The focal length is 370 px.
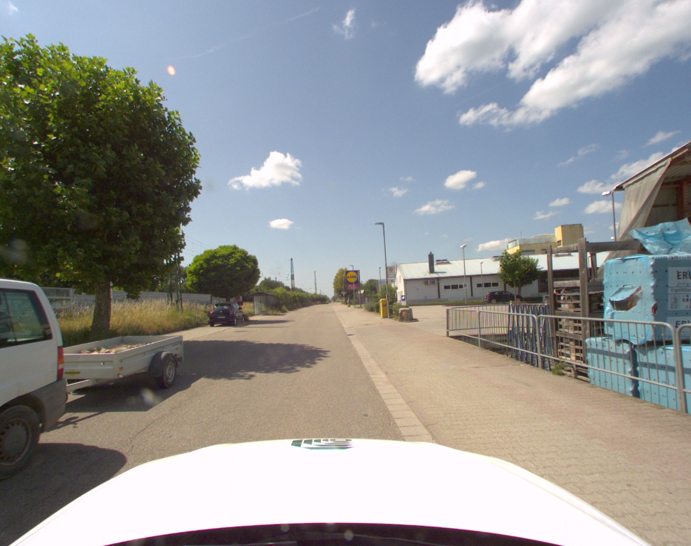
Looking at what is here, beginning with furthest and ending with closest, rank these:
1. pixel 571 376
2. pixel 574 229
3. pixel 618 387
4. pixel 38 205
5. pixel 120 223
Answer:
1. pixel 574 229
2. pixel 120 223
3. pixel 38 205
4. pixel 571 376
5. pixel 618 387

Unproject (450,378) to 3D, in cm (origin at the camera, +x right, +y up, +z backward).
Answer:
(185, -188, -669)

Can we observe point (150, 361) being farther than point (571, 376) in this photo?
No

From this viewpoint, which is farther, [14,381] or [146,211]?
[146,211]

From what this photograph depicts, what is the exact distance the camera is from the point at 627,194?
1296 cm

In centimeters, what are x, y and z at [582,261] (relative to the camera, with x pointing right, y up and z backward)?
(432, 17, -721)

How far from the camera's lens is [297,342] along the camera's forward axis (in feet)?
42.4

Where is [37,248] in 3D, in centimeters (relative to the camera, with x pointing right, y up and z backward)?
(-807, 62, -912)

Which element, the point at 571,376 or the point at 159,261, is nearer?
the point at 571,376

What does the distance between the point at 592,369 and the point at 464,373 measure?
2077 mm

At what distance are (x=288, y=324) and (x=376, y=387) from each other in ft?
58.7

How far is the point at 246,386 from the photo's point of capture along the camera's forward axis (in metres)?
6.38

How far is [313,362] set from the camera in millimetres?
8740

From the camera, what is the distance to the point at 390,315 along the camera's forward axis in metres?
25.1

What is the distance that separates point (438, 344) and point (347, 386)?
5.52 meters

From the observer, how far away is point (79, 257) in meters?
9.05

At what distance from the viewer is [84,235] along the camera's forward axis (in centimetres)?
1017

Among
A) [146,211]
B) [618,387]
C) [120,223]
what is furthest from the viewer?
[146,211]

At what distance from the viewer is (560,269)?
2329 inches

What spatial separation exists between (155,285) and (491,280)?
181 feet

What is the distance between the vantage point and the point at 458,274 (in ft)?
195

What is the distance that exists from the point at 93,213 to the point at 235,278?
58.6 feet

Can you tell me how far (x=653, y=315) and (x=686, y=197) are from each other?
410 inches
